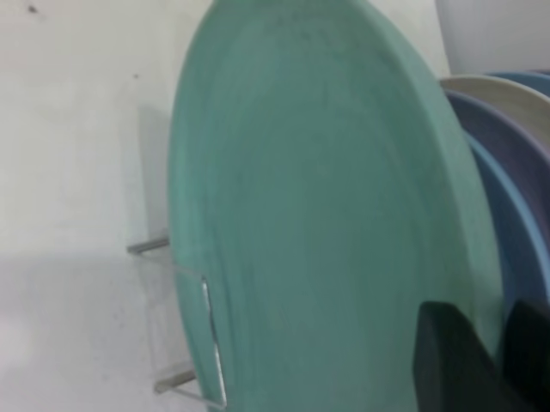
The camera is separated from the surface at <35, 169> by 31.0 centimeters.
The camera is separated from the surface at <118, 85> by 34.0 centimeters.
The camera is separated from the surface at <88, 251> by 32.1 centimeters.
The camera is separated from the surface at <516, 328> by 12.1 centimeters.
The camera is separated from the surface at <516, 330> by 12.1 centimeters.
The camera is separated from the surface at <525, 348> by 11.7 centimeters.
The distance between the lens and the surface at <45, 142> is 31.5 centimeters.
